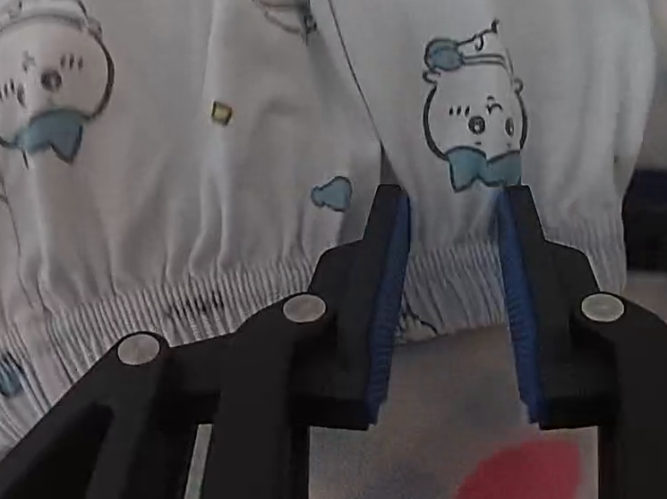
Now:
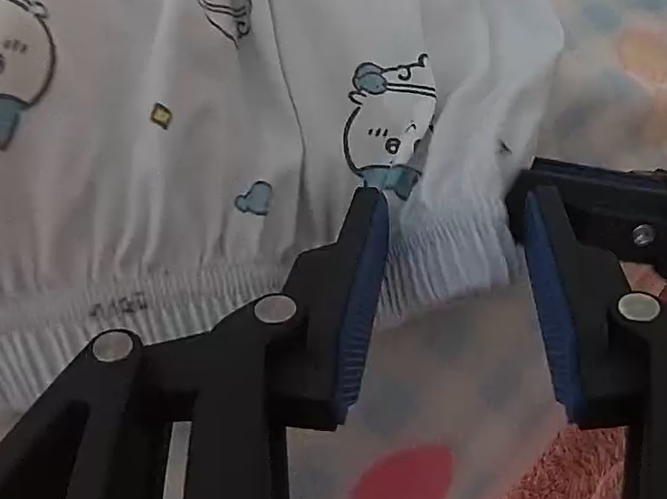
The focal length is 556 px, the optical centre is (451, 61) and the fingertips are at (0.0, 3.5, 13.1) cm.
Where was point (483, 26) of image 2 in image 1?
out of view
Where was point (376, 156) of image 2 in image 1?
[460, 137]
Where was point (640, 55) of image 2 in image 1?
out of view
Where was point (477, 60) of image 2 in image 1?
[565, 19]
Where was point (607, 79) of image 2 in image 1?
out of view
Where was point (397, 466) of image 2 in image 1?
[512, 465]
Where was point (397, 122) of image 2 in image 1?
[476, 98]
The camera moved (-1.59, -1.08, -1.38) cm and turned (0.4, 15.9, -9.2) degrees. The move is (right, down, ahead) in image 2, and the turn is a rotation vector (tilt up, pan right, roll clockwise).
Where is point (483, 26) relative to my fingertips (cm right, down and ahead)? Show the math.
Match in image 1: out of view, so can't triangulate
Depth ≈ 16.0 cm
Right of the camera = (x - centre x) × depth / focal length = (483 - 451) × 16.0 / 556 = 0.9 cm
Down from the camera = (y - centre y) × depth / focal length = (26 - 61) × 16.0 / 556 = -1.0 cm
Offset = (right, down, depth) - fingertips = (0.9, -1.0, 16.0) - (0.0, 3.5, 13.1) = (0.9, -4.5, 2.9) cm
If I closed now, would that point be between the fingertips? no
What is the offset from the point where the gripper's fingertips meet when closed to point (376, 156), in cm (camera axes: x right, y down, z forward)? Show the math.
Match in image 1: (460, 137)
Lens distortion: small
Corrected for the turn = (460, 137) rotated by (-0.4, -15.9, 9.2) degrees = (290, 132)
Disparity in x = 290 - 376 = -86 px
Pixels from centre = 290 - 451 = -161 px
Depth = (focal length × move right - pixels from centre × move ahead) / disparity = (556 × (-1.59) - (-161) × (-1.38)) / (-86) = (-884.04 - 222.18) / (-86) = -1106.22 / (-86) = 12.9 cm
Right of the camera = (x - centre x) × depth / focal length = (376 - 451) × 12.9 / 556 = -1.7 cm
Down from the camera = (y - centre y) × depth / focal length = (156 - 61) × 12.9 / 556 = 2.2 cm
Offset = (right, down, depth) - fingertips = (-1.7, 2.2, 12.9) - (0.0, 3.5, 13.1) = (-1.7, -1.3, -0.2) cm
If I closed now, would that point be between the fingertips? maybe
